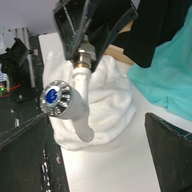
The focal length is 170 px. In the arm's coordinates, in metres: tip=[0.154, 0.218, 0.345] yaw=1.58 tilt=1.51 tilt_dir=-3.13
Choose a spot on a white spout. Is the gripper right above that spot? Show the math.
White spout: pixel (79, 104)
Where the gripper would land: (92, 184)
Error right in the image ≈ -0.018 m
Error up in the image ≈ 0.028 m
Image right, in the arm's axes = (cos(yaw), sin(yaw)) = (cos(1.58), sin(1.58)) = (-0.009, 1.000)
Image up, in the arm's axes = (-sin(yaw), cos(yaw)) = (-1.000, -0.009)
Move = error right × image right + error up × image up = -0.018 × (-0.009, 1.000) + 0.028 × (-1.000, -0.009) = (-0.028, -0.018) m
New position = tip + move = (0.154, 0.218) + (-0.028, -0.018) = (0.126, 0.200) m
Length of the move = √((-0.028)² + (-0.018)²) = 0.033 m
Lined up (within 0.02 m)? 0.033 ≥ 0.02, so no
